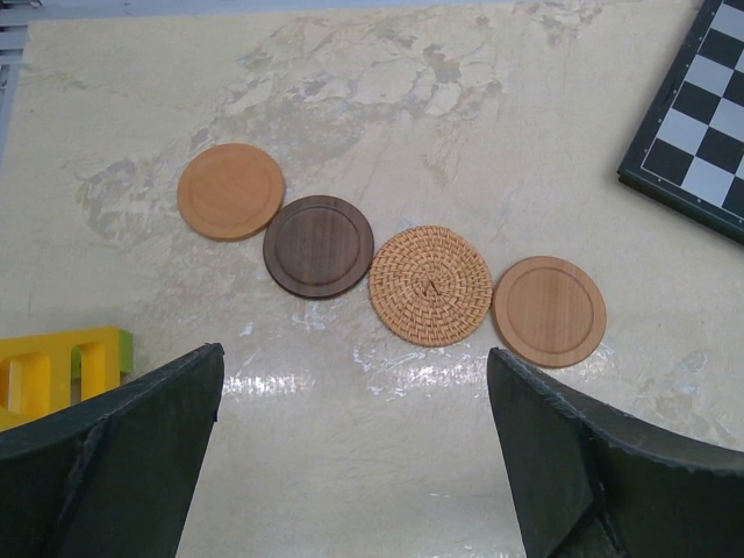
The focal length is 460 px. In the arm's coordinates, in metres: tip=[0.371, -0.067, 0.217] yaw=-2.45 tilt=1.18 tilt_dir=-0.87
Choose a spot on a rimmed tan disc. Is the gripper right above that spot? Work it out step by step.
Rimmed tan disc: at (549, 305)
Going straight down, the gripper lands at: (366, 403)
Error right in the picture ≈ 0.143 m
Error up in the picture ≈ 0.075 m
Picture right, in the arm's axes = (cos(yaw), sin(yaw)) = (cos(-2.45), sin(-2.45)) = (-0.770, -0.638)
Picture up, in the arm's axes = (-sin(yaw), cos(yaw)) = (0.638, -0.770)
Move = error right × picture right + error up × picture up = 0.143 × (-0.770, -0.638) + 0.075 × (0.638, -0.770) = (-0.062, -0.149) m
Target = tip + move = (0.371, -0.067) + (-0.062, -0.149) = (0.309, -0.216) m
Length of the move = √((-0.062)² + (-0.149)²) = 0.161 m
Lined up (within 0.02 m)? 0.161 ≥ 0.02, so no
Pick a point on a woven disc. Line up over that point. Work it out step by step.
Woven disc: at (430, 279)
Going straight down, the gripper lands at: (366, 403)
Error right in the picture ≈ 0.049 m
Error up in the picture ≈ 0.096 m
Picture right, in the arm's axes = (cos(yaw), sin(yaw)) = (cos(-2.45), sin(-2.45)) = (-0.770, -0.638)
Picture up, in the arm's axes = (-sin(yaw), cos(yaw)) = (0.638, -0.770)
Move = error right × picture right + error up × picture up = 0.049 × (-0.770, -0.638) + 0.096 × (0.638, -0.770) = (0.024, -0.105) m
Target = tip + move = (0.371, -0.067) + (0.024, -0.105) = (0.395, -0.172) m
Length of the move = √(0.024² + (-0.105)²) = 0.108 m
Already lined up (within 0.02 m)? 0.108 ≥ 0.02, so no
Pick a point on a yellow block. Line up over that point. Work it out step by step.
Yellow block: at (37, 363)
Going straight down, the gripper lands at: (366, 403)
Error right in the picture ≈ -0.180 m
Error up in the picture ≈ 0.014 m
Picture right, in the arm's axes = (cos(yaw), sin(yaw)) = (cos(-2.45), sin(-2.45)) = (-0.770, -0.638)
Picture up, in the arm's axes = (-sin(yaw), cos(yaw)) = (0.638, -0.770)
Move = error right × picture right + error up × picture up = -0.180 × (-0.770, -0.638) + 0.014 × (0.638, -0.770) = (0.148, 0.104) m
Target = tip + move = (0.371, -0.067) + (0.148, 0.104) = (0.519, 0.037) m
Length of the move = √(0.148² + 0.104²) = 0.181 m
Already lined up (within 0.02 m)? 0.181 ≥ 0.02, so no
